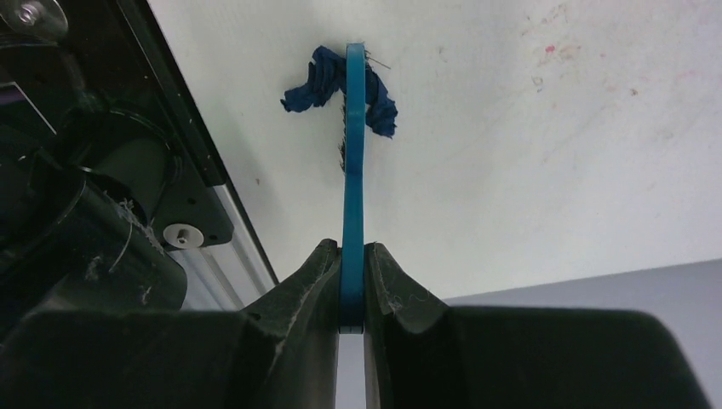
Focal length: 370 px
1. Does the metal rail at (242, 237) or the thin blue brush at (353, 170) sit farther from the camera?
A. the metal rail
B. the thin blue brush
A
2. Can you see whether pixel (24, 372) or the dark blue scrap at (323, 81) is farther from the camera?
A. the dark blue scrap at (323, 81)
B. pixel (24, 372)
A
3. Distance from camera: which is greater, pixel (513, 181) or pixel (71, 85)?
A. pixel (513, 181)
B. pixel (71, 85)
A
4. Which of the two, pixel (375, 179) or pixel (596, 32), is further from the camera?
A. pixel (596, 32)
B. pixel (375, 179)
B
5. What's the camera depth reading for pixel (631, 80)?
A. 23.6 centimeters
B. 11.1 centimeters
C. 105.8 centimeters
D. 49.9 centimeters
A
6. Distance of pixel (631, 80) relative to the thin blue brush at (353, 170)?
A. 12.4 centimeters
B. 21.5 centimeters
B
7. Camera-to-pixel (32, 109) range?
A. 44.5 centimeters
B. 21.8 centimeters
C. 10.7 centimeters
B
